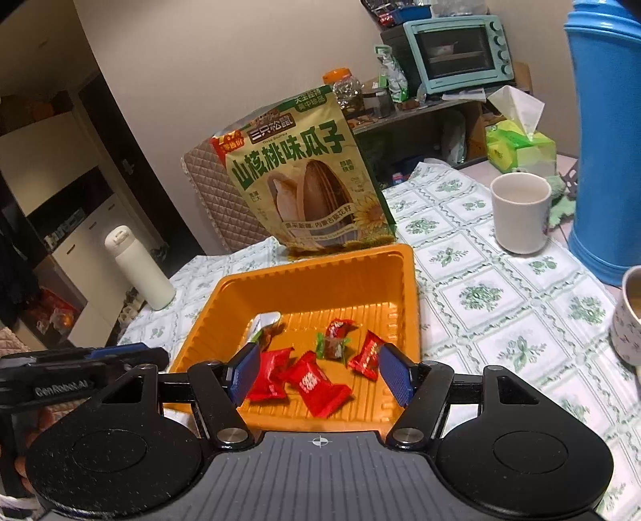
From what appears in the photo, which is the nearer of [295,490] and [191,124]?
[295,490]

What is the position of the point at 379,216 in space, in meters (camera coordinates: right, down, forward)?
(0.085, -0.087, 0.413)

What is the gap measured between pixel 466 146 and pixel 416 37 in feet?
1.605

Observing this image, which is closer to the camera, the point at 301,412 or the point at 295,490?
the point at 295,490

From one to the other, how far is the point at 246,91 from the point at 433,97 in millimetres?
751

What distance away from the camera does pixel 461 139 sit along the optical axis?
40.24 inches

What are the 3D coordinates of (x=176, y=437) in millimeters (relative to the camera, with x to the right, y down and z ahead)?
(-31, 34, 52)

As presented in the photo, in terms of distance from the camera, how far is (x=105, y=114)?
211.8 centimetres

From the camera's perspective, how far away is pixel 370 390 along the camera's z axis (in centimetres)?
28.4

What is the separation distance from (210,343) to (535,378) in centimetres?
37.7

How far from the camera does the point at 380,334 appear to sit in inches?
13.09

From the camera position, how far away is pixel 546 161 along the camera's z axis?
397 millimetres

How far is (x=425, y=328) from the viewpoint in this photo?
1.033ft

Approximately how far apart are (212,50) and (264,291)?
3.827 feet

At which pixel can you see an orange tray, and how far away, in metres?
(317, 273), 0.372 metres

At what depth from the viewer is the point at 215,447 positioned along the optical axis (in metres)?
0.053

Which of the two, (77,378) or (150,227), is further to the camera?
(150,227)

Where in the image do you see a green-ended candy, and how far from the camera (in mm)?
(333, 345), 321 mm

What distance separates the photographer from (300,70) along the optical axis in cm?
103.9

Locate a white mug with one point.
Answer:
(521, 213)

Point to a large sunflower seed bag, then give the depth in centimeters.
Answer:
[309,180], 38.9 centimeters
